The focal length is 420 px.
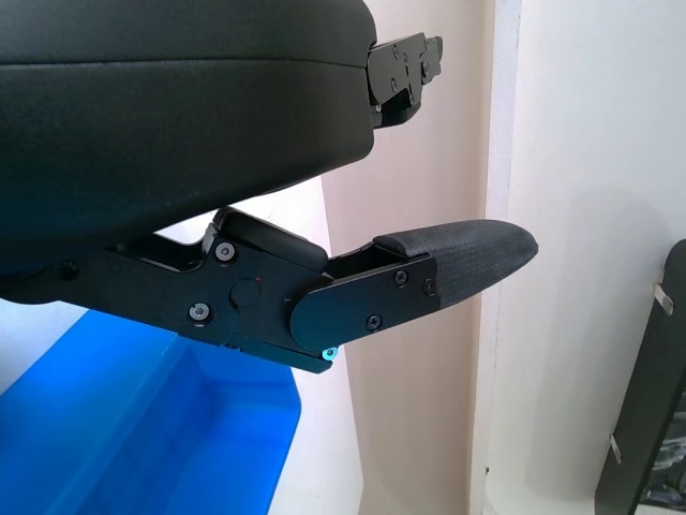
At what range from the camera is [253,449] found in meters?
0.282

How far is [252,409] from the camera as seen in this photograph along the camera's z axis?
306 mm

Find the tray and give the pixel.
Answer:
[138,430]

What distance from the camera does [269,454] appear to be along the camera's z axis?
0.917ft

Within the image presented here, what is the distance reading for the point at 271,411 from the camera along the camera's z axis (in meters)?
0.304

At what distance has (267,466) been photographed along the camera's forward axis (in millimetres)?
273
